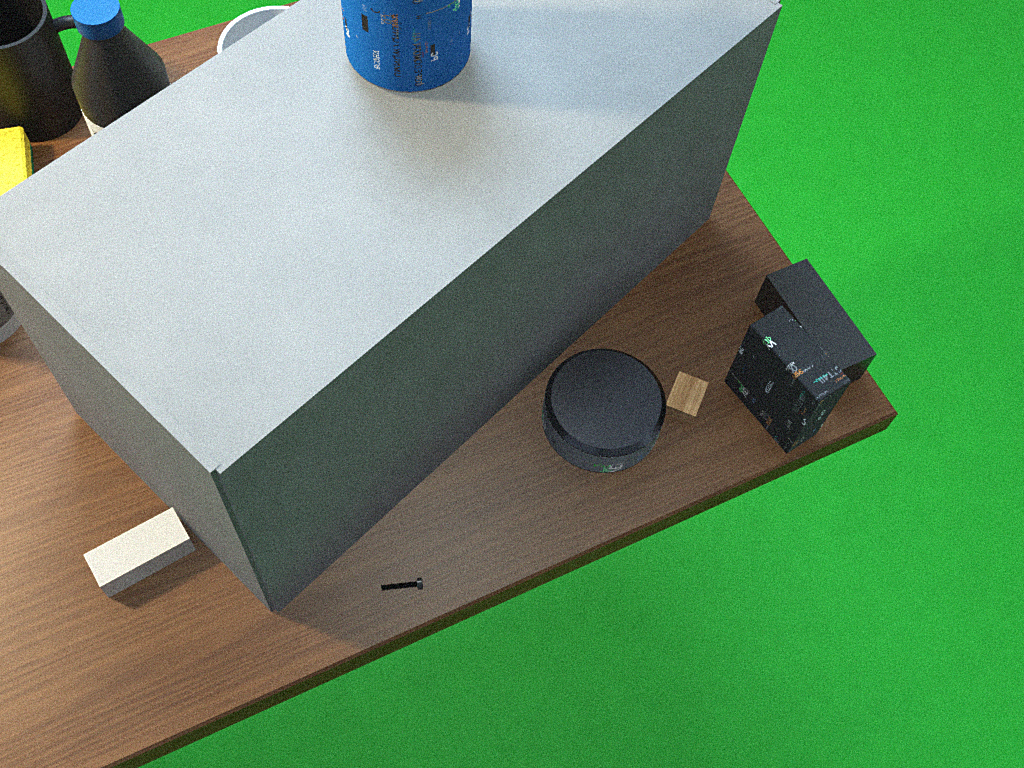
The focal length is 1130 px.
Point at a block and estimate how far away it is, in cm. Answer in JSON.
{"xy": [817, 315], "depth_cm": 82.5}
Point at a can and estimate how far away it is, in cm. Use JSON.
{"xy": [603, 410], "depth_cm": 78.0}
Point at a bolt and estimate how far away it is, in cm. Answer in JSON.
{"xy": [403, 585], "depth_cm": 74.3}
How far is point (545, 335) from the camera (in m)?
0.782
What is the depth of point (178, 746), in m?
0.713
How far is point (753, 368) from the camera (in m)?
0.790
